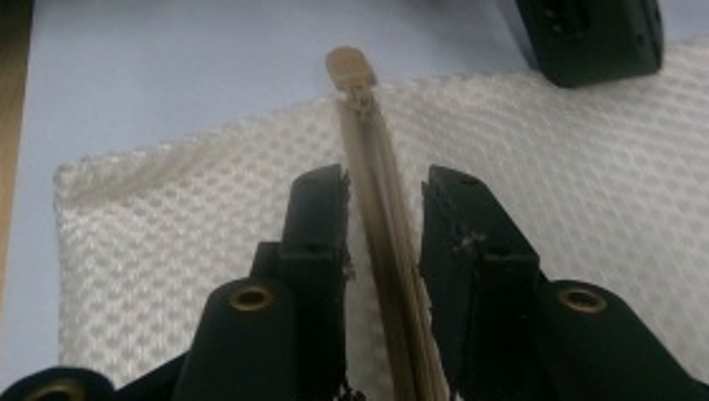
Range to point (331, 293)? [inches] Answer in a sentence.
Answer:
Point (331, 293) has a depth from the camera of 2.8 in.
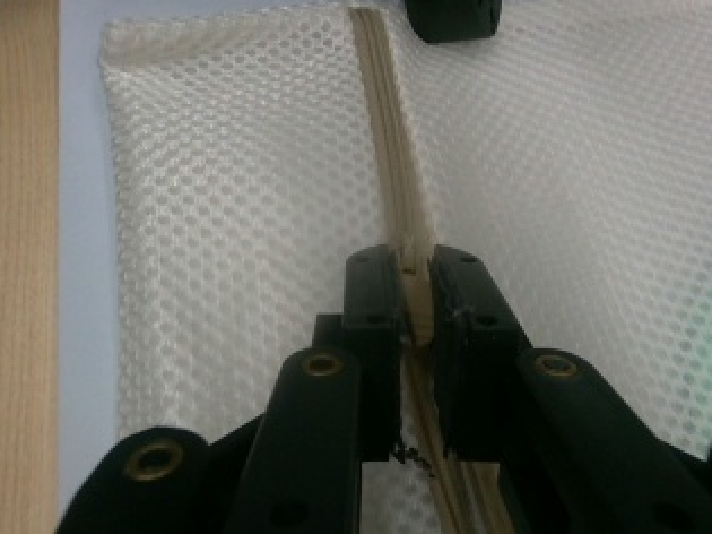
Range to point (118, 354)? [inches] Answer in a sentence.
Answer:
Point (118, 354) has a depth from the camera of 4.8 in.
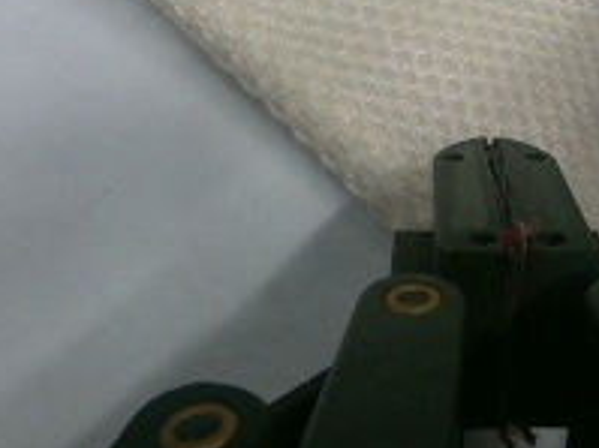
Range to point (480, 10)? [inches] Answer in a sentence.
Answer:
Point (480, 10) has a depth from the camera of 5.0 in.
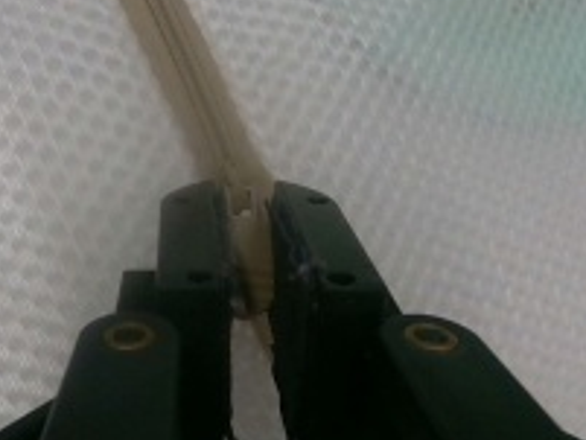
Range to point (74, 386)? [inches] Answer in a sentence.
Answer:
Point (74, 386) has a depth from the camera of 2.4 in.
